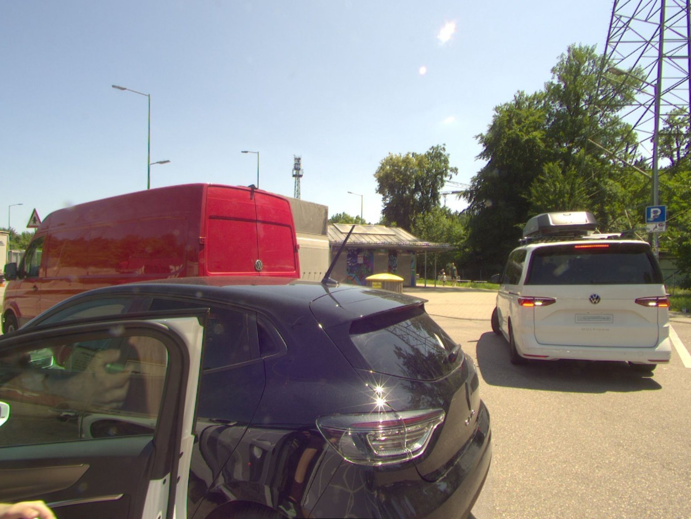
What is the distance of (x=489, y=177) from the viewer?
51.5 m

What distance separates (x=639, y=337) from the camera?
18.3 ft

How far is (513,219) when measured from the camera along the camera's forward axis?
49.8 metres

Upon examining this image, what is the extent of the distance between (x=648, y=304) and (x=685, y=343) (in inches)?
186

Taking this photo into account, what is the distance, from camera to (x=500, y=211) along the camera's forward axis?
163 ft

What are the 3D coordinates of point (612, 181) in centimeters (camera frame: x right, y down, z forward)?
(3119, -880, 5107)

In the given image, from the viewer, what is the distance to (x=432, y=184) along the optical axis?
64136 mm

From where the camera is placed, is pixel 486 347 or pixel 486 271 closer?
pixel 486 347

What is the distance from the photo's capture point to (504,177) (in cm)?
5205

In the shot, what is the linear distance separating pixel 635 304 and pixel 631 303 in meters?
0.05

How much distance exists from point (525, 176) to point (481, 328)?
4537 cm

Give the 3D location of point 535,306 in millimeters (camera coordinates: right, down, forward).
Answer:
(2614, 630, 5938)

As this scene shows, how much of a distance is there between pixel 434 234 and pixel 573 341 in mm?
44299

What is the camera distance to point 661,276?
5.61 meters

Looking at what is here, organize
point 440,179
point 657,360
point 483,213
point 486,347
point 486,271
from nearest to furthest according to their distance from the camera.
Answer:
point 657,360, point 486,347, point 483,213, point 486,271, point 440,179

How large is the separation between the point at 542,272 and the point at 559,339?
2.95ft

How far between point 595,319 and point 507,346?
2866mm

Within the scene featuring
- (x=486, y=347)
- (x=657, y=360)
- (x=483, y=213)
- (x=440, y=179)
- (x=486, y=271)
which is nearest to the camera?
(x=657, y=360)

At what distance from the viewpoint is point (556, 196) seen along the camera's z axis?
32.1m

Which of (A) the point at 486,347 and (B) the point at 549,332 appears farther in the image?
(A) the point at 486,347

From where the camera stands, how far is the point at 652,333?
5.57 meters

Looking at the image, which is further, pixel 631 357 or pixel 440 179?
pixel 440 179

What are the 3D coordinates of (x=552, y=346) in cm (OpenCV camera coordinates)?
(280, 114, 584)
